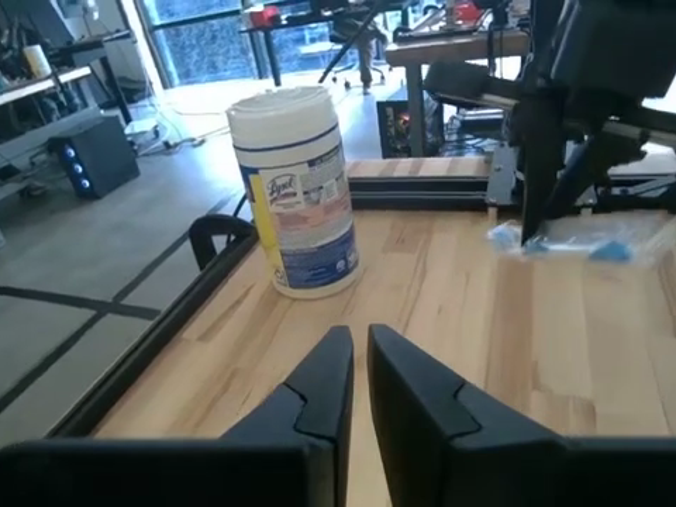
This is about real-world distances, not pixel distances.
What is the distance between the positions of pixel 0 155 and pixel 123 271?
1.48 m

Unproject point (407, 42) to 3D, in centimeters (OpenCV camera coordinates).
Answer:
(27.3, -82.9, 180.6)

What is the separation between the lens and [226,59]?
16.237ft

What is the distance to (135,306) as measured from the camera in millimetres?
2075

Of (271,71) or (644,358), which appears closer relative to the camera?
(644,358)

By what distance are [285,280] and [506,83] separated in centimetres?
31.0

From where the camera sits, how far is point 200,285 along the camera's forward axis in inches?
21.48

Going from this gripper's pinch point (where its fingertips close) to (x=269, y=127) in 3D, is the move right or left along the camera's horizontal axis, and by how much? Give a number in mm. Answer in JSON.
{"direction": "left", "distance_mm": 67}

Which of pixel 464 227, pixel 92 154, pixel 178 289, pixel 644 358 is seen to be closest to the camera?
pixel 644 358

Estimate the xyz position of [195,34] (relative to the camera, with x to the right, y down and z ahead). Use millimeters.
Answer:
(-1556, -2380, 4889)

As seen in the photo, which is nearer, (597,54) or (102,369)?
(597,54)

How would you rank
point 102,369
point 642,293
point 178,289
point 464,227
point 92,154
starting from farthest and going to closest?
point 92,154, point 178,289, point 102,369, point 464,227, point 642,293

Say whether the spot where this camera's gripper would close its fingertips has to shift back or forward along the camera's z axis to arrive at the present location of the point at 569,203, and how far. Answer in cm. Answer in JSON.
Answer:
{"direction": "forward", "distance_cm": 16.5}

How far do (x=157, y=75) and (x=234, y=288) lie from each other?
5.35 metres

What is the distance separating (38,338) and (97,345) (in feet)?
1.19

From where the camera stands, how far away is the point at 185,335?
0.49 metres

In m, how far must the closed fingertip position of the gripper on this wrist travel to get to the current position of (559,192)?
0.21

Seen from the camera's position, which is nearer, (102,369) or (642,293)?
(642,293)

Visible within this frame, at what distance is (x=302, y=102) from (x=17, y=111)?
12.363 feet

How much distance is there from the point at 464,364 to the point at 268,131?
0.877 ft

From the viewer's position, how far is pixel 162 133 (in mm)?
4171

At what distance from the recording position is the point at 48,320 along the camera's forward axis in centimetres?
209.7

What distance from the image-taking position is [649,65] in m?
0.21

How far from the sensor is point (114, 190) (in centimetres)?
341.4

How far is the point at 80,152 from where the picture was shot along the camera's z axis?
3.14 metres

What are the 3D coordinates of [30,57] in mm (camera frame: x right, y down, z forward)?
(-2158, -1379, 3095)

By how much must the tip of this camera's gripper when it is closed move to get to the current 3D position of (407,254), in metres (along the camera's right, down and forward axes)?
(0.078, -0.019, 0.448)
